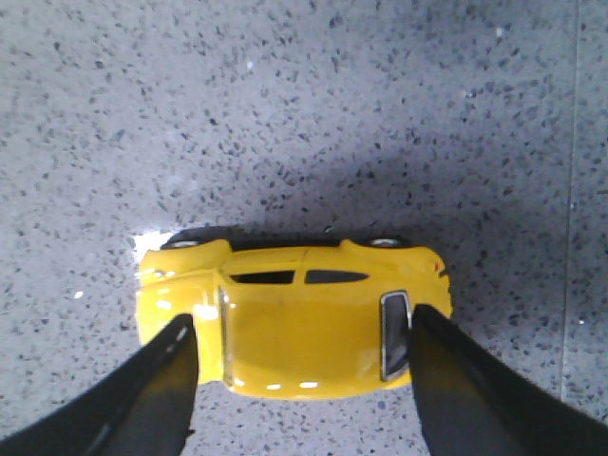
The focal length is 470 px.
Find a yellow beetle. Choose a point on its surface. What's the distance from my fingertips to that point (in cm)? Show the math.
Where the fingertips would meet: at (313, 345), depth ≈ 11.7 cm
Yellow beetle: at (307, 320), depth ≈ 13.1 cm
Forward = object depth − fingertip depth = 13.1 − 11.7 = 1.4 cm
Right of the fingertips ≈ -0.1 cm
Down from the fingertips ≈ -0.3 cm
Total distance = √(forward² + right² + down²) = √(1.4² + (-0.1)² + (-0.3)²) = 1.4 cm
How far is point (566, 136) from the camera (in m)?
0.152
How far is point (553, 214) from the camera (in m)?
0.156
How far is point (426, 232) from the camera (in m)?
0.161
